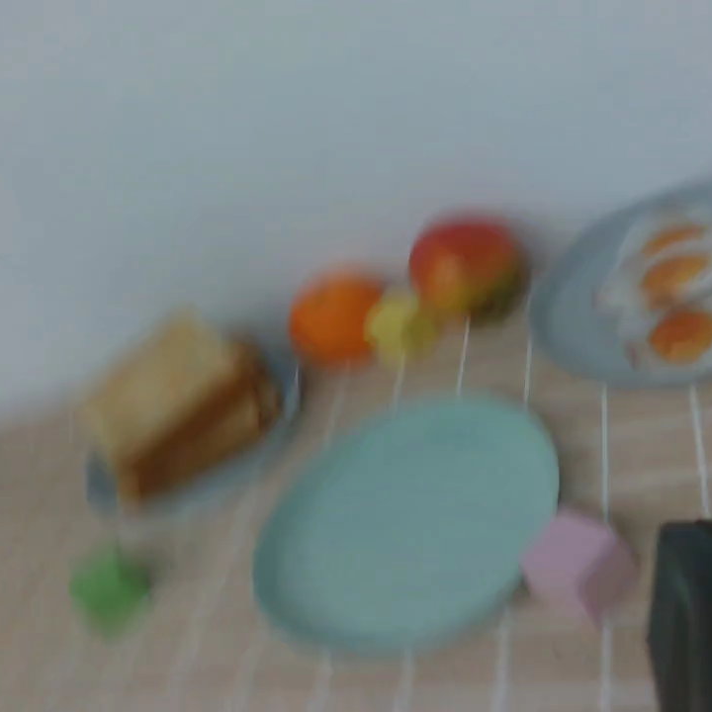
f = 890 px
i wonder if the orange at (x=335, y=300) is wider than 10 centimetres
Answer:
No
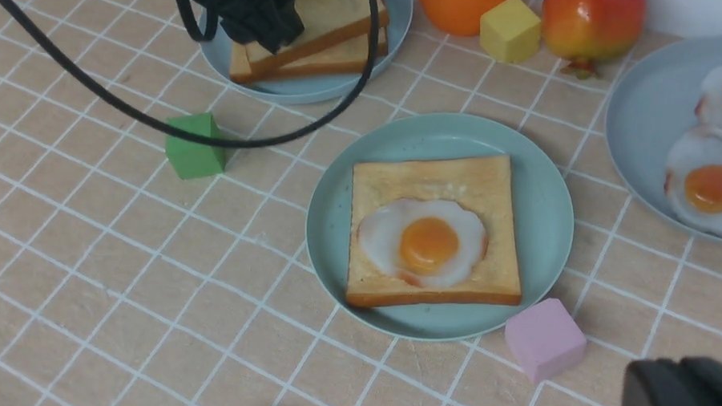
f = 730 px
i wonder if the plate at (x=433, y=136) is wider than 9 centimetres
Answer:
Yes
